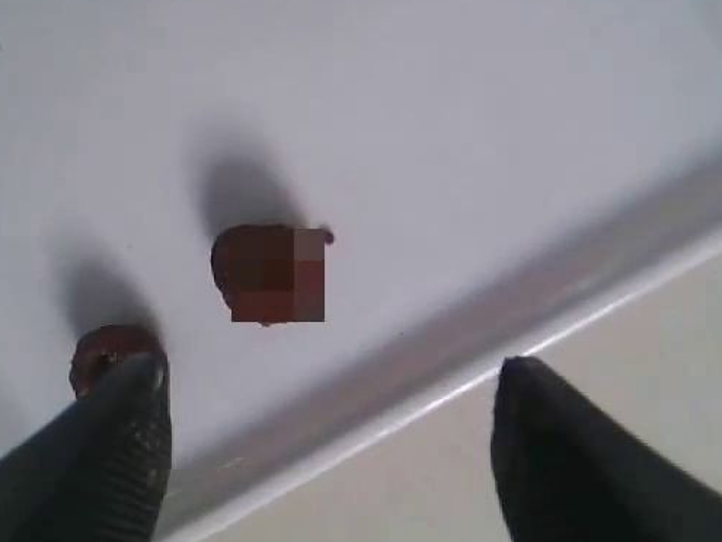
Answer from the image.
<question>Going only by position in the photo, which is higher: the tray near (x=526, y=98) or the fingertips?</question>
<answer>the tray near (x=526, y=98)</answer>
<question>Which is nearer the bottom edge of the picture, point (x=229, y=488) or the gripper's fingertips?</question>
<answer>point (x=229, y=488)</answer>
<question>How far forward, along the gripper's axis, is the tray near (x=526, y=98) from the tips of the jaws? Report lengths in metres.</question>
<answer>0.088 m</answer>
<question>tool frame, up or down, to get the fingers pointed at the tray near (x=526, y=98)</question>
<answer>up</answer>
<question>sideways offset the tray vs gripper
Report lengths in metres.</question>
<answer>0.054 m to the right</answer>
